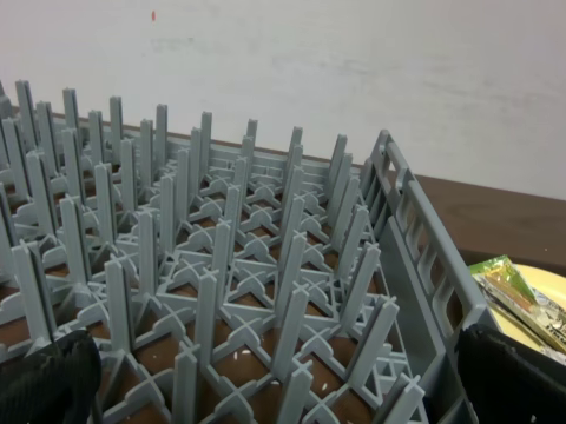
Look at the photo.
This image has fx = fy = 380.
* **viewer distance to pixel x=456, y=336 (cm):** 23.7
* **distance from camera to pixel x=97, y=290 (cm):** 29.0
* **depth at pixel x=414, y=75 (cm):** 55.7
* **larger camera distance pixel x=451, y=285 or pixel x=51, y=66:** pixel x=51, y=66
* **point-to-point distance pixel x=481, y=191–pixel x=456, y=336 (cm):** 44.5
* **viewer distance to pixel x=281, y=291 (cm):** 28.7
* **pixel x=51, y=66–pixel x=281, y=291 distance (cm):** 51.4
